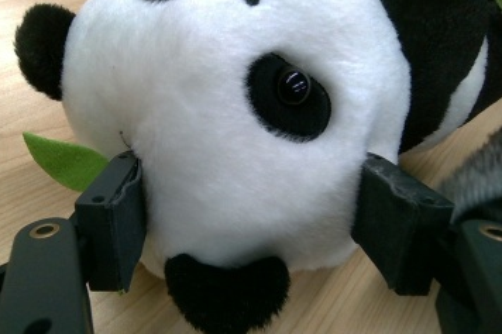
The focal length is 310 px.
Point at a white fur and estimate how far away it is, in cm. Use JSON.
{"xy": [250, 190], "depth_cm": 7.3}
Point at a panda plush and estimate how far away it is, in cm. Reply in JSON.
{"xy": [250, 89], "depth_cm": 7.0}
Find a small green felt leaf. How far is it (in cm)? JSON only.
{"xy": [72, 162], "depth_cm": 10.8}
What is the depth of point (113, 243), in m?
0.069
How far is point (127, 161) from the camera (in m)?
0.084
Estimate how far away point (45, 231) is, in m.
0.068
